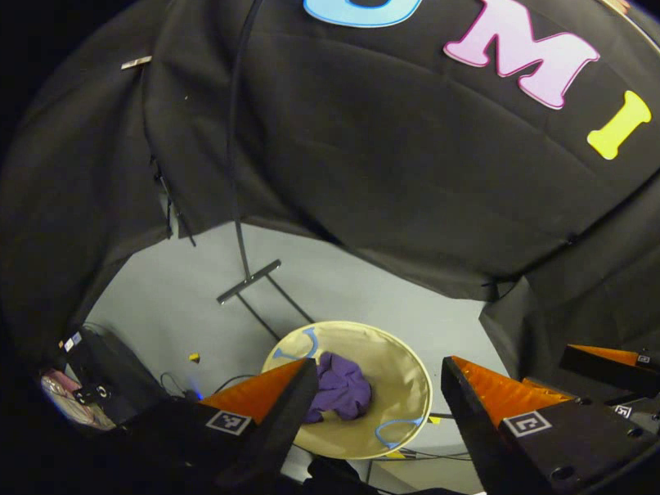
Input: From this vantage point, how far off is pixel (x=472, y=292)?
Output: ~26.7 inches
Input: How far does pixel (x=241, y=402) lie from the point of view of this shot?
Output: ~3.3 inches
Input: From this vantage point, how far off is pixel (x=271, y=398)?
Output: ~3.5 inches
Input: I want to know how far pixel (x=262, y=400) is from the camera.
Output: ~3.5 inches
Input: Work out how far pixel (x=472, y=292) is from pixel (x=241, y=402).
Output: ~29.6 inches
